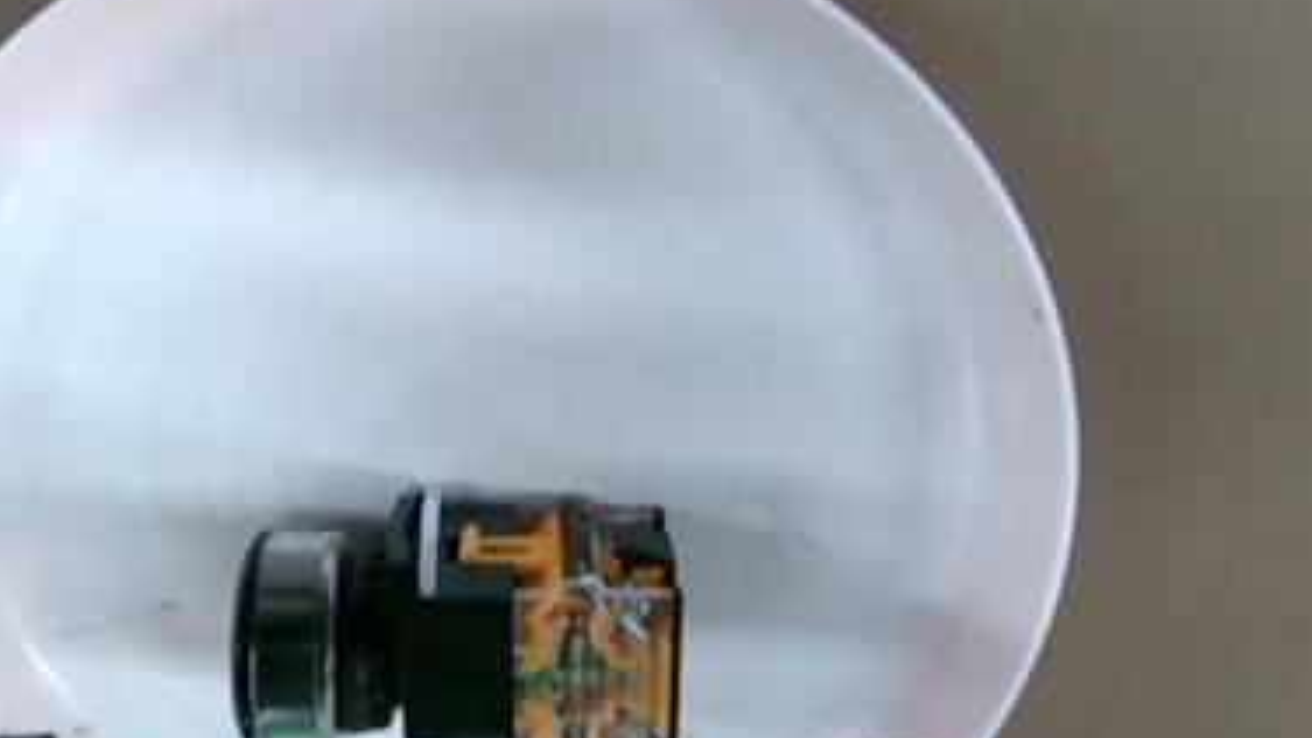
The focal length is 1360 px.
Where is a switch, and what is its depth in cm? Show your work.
Location: (467, 645)
Endpoints: (236, 616), (679, 652)
Apparent size = sqrt((679 - 236)^2 + (652 - 616)^2) = 444 px
True size ≈ 6.6 cm
Depth = focal length * true size / apparent size = 1360 * 6.6 / 444 = 20.2 cm
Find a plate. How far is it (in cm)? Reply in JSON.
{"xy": [481, 211], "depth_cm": 20.6}
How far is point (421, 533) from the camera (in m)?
0.21
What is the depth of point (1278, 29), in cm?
19.9
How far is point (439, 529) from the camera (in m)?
0.20
